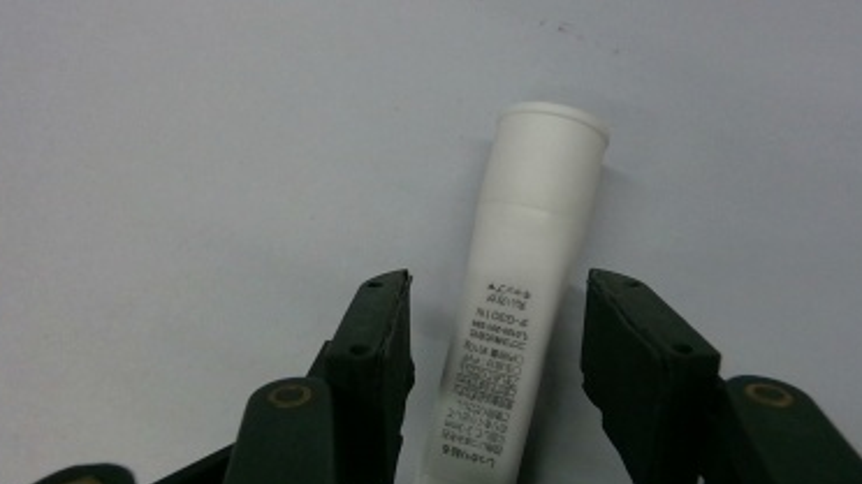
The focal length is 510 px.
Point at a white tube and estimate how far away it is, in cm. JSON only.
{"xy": [550, 142], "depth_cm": 9.9}
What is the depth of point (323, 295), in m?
0.12
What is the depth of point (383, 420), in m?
0.07
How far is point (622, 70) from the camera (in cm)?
12.2
